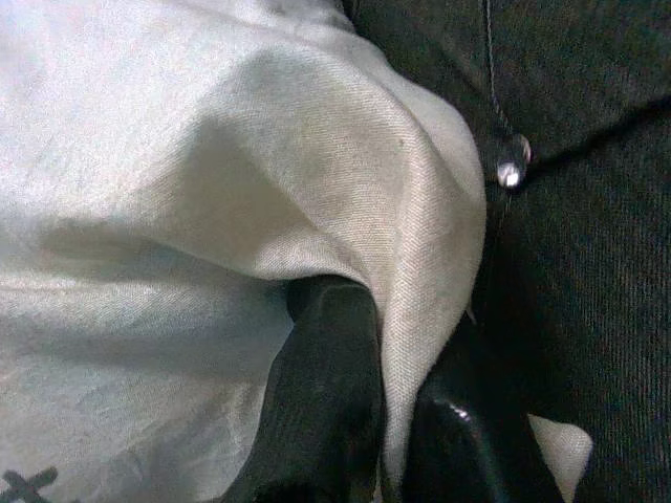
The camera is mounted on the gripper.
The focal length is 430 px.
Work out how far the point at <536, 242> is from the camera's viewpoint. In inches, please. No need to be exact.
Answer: 5 inches from the camera.
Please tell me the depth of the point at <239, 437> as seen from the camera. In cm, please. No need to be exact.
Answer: Roughly 9 centimetres from the viewpoint.
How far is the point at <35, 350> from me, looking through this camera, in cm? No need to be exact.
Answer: Roughly 9 centimetres.
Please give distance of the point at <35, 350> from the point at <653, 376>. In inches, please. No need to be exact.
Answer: I get 5 inches.
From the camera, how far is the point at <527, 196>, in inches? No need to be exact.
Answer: The point at <527, 196> sits about 5 inches away.
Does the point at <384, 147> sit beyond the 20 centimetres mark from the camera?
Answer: No
